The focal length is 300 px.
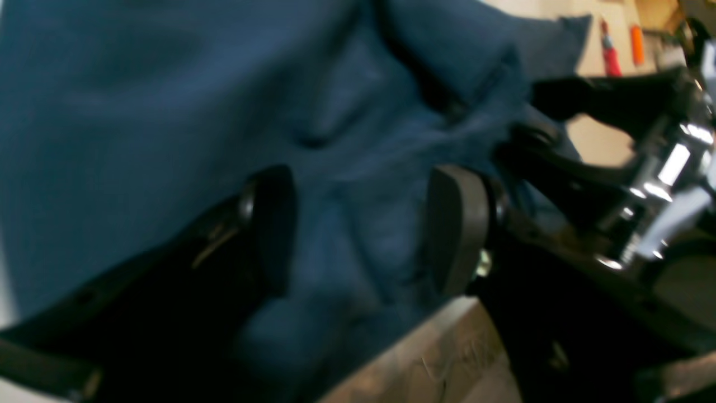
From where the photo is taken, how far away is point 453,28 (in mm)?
148

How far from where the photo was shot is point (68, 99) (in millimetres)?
85

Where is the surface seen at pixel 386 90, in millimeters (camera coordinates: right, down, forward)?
(11, -56, 150)

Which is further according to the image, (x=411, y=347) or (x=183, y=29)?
(x=411, y=347)

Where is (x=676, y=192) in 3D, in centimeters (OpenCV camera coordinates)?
(15.5, -0.6, 14.8)

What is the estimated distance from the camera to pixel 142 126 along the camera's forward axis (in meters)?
0.093

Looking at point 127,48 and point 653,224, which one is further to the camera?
point 653,224

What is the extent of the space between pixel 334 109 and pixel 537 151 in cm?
12.1

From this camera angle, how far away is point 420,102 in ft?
0.540

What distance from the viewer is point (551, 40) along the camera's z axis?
0.896 feet

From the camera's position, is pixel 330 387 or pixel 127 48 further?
pixel 330 387

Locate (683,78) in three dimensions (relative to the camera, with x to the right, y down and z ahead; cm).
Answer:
(17.4, -6.9, 16.2)

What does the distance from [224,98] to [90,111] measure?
0.121 feet

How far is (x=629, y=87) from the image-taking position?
18.4 centimetres

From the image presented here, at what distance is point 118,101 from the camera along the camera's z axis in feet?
0.298

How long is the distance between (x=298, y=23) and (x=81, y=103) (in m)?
0.075

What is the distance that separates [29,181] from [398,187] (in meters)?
0.128

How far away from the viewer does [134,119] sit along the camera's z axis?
92 millimetres

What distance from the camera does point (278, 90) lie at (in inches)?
4.56

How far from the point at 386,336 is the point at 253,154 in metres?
0.112

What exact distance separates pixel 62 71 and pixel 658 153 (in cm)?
23.9
